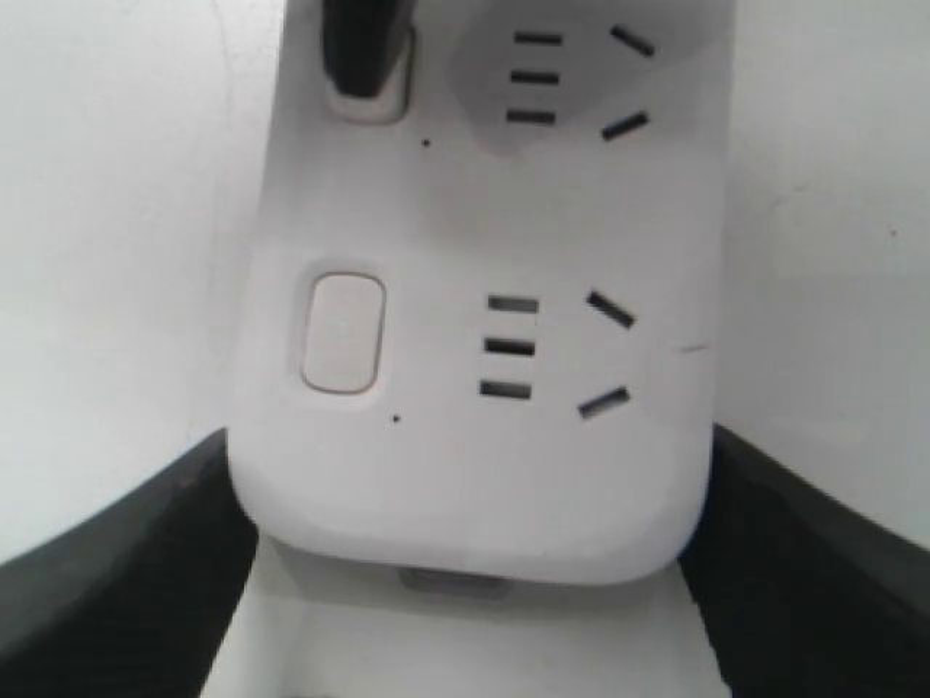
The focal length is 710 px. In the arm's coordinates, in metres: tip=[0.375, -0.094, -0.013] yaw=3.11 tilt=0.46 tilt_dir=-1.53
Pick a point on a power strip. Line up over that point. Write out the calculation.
Power strip: at (480, 480)
Where the gripper would land: (472, 507)
Error right in the picture ~ 0.002 m
Error up in the picture ~ 0.007 m
Picture right, in the arm's axes = (cos(yaw), sin(yaw)) = (cos(3.11), sin(3.11)) = (-1.000, 0.032)
Picture up, in the arm's axes = (-sin(yaw), cos(yaw)) = (-0.032, -1.000)
Move = error right * picture right + error up * picture up = 0.002 * (-1.000, 0.032) + 0.007 * (-0.032, -1.000) = (-0.002, -0.007) m
New position = tip + move = (0.375, -0.094) + (-0.002, -0.007) = (0.373, -0.101) m
Length of the move = sqrt((-0.002)**2 + (-0.007)**2) = 0.007 m
Already lined up (within 0.02 m)? 0.007 < 0.02, so yes
